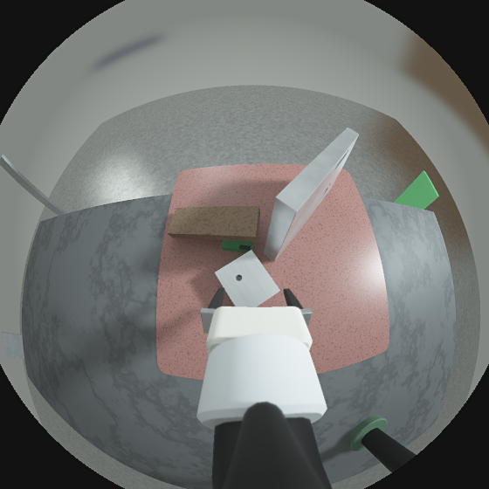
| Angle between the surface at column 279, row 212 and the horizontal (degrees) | 90° |
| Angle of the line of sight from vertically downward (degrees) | 22° |
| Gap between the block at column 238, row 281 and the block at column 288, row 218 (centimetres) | 2 centimeters |
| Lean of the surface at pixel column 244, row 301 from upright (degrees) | 90° |
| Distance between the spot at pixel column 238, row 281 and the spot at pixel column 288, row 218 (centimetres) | 11 centimeters |
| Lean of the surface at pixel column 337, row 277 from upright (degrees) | 90° |
